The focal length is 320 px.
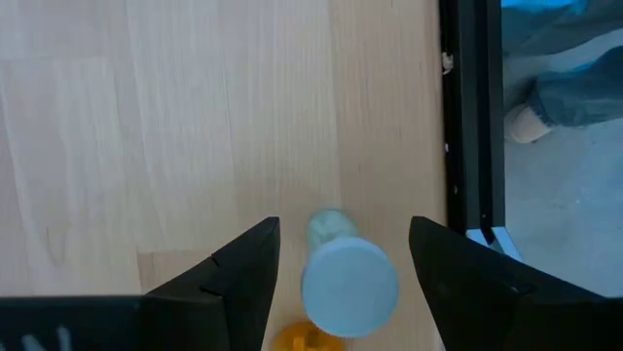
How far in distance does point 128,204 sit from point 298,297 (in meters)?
0.088

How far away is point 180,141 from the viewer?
13.9cm

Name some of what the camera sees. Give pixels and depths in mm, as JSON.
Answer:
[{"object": "white-capped bottle", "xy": [346, 278], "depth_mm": 83}]

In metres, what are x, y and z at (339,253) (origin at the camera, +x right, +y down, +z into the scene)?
(0.007, 0.020, 0.083)

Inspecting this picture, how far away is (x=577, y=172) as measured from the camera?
2.959 feet

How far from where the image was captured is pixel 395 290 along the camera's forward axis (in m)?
0.084

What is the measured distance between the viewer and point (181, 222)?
142 mm

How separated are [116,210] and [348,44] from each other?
128 millimetres

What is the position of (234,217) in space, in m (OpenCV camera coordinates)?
(-0.036, 0.018, 0.143)

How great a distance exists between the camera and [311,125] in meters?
0.142

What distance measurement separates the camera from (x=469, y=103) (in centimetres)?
14.4

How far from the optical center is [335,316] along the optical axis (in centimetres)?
8.3

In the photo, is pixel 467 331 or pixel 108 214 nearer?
pixel 467 331

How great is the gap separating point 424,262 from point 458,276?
0.052ft

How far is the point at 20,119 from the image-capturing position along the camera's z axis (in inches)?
5.30

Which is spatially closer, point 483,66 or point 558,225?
point 483,66

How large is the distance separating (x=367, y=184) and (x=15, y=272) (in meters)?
0.163
